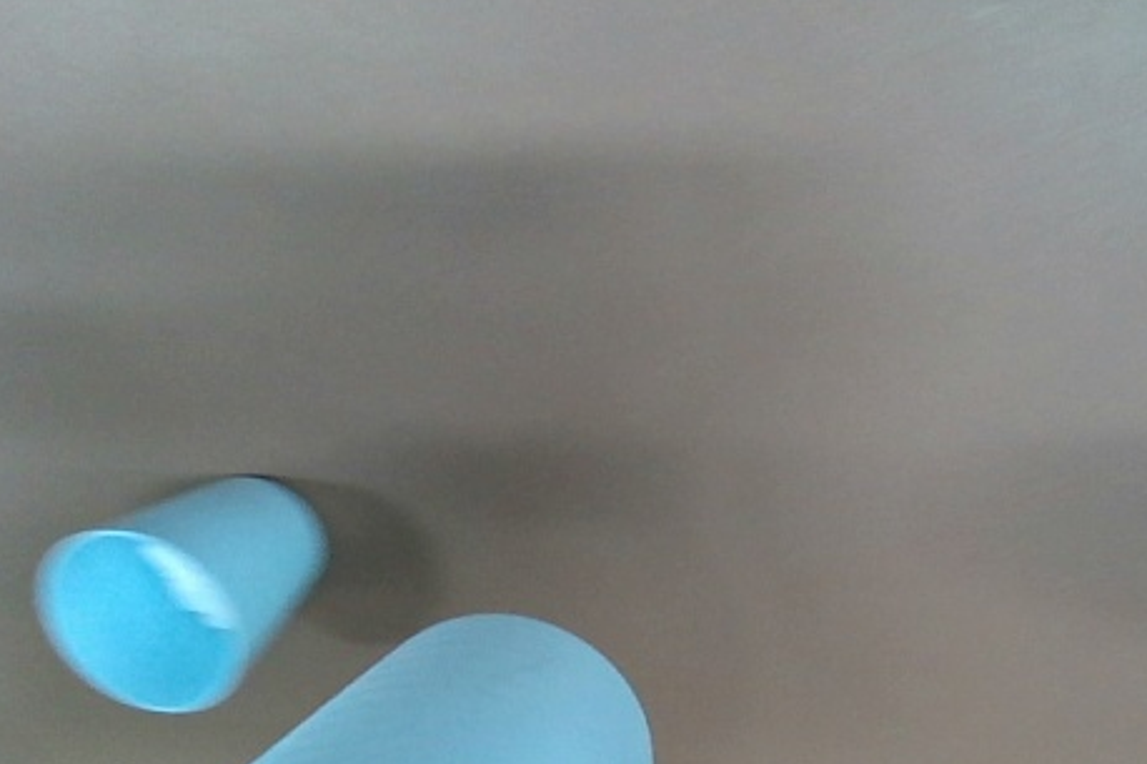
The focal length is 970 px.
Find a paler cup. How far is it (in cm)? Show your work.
Location: (171, 589)
Edge pixels: (154, 505), (227, 694)
Size in the image = sqrt((227 - 154)^2 + (694 - 505)^2) = 203 px
True size ≈ 7.5 cm
Depth = focal length * true size / size in the image = 970 * 7.5 / 203 = 35.8 cm
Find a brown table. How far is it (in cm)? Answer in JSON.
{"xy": [1023, 289], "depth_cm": 34.0}
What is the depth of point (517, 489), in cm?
40.4
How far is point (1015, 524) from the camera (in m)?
0.375
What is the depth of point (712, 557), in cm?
40.2
